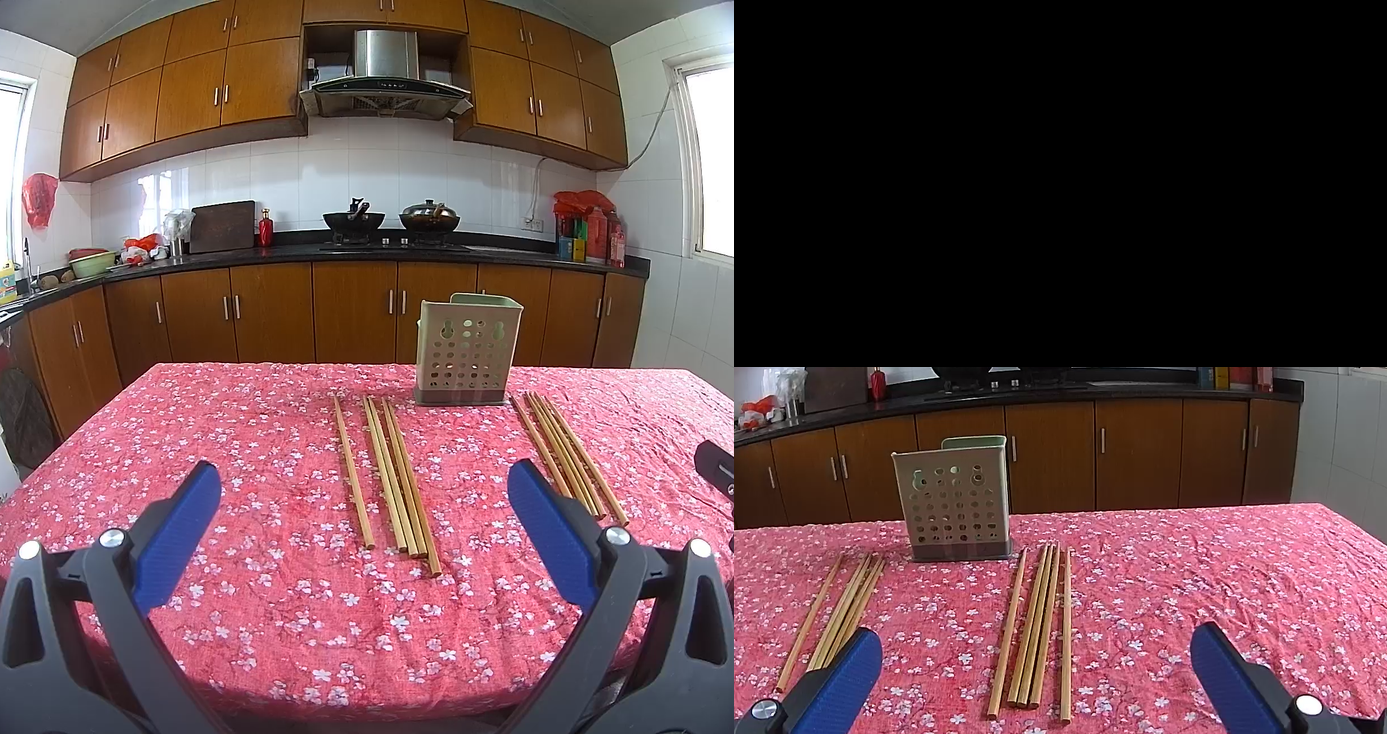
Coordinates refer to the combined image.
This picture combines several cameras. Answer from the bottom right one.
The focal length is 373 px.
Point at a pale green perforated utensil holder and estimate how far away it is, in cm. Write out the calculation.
Location: (957, 504)
Endpoints: (902, 503), (1008, 497)
Size in the image = sqrt((1008 - 902)^2 + (503 - 497)^2) = 106 px
True size ≈ 13.0 cm
Distance = focal length * true size / size in the image = 373 * 13.0 / 106 = 45.7 cm
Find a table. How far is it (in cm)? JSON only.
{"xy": [1279, 589], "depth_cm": 35.8}
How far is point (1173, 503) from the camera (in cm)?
172.5
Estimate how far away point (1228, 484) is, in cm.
170.6
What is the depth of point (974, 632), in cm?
33.2
